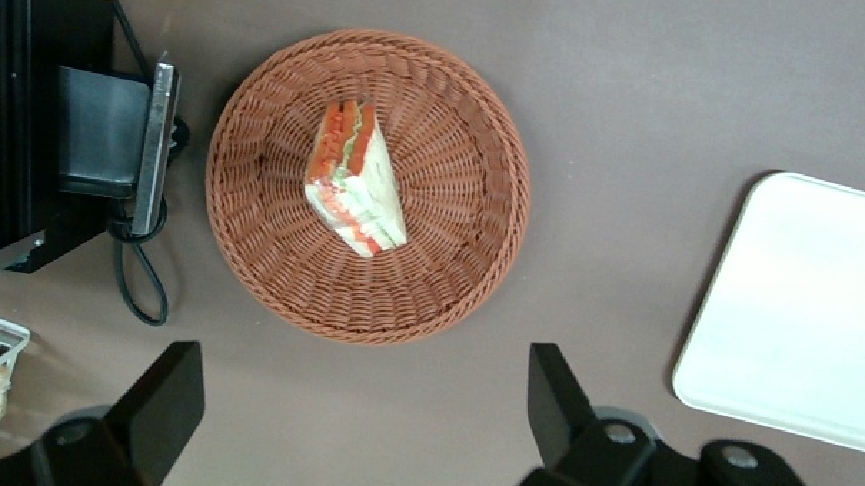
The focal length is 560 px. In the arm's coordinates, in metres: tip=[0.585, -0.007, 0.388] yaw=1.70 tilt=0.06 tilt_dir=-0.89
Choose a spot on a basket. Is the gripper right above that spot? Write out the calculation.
Basket: at (270, 250)
Spot straight below the gripper: (416, 149)
Offset right in the picture ≈ -0.145 m
Offset up in the picture ≈ -0.100 m
Picture right, in the arm's axes = (cos(yaw), sin(yaw)) = (cos(1.70), sin(1.70)) = (-0.129, 0.992)
Picture up, in the arm's axes = (-sin(yaw), cos(yaw)) = (-0.992, -0.129)
Move = offset right × picture right + offset up × picture up = -0.145 × (-0.129, 0.992) + (-0.100) × (-0.992, -0.129) = (0.118, -0.131) m
New position = tip + move = (0.585, -0.007) + (0.118, -0.131) = (0.703, -0.138) m
Distance to move = √(0.118² + (-0.131)²) = 0.176 m
Lined up (within 0.02 m)? 0.176 ≥ 0.02, so no
